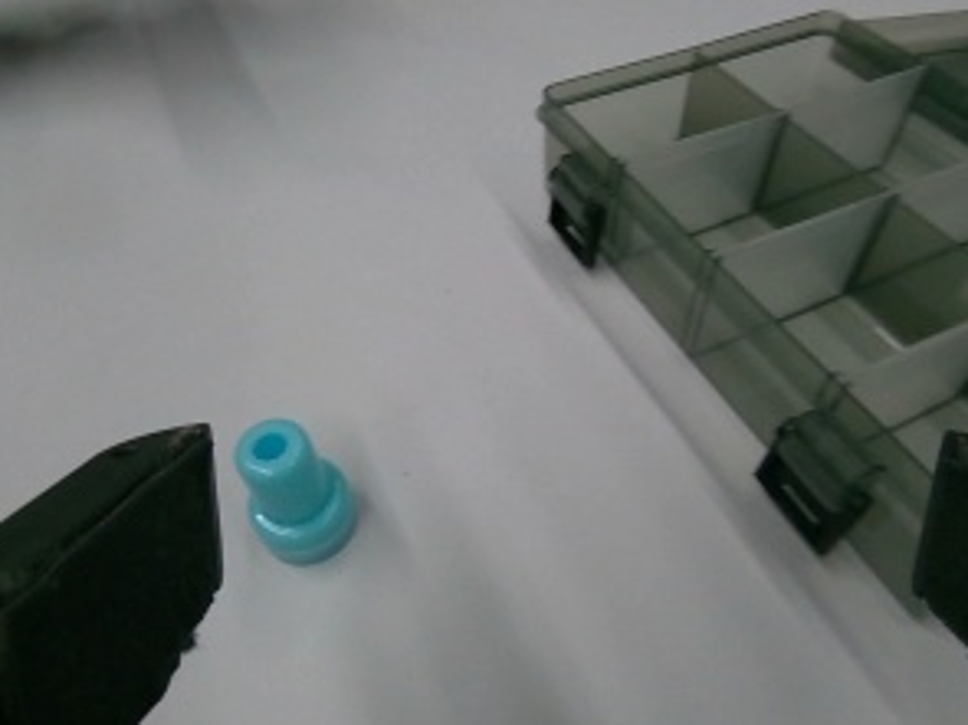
The vertical direction in the picture that takes the grey organizer box at x=881, y=198 to the small blue cap at x=300, y=490 is down.
Which way the grey organizer box at x=881, y=198 moves to reach the small blue cap at x=300, y=490, left or right in the image: left.
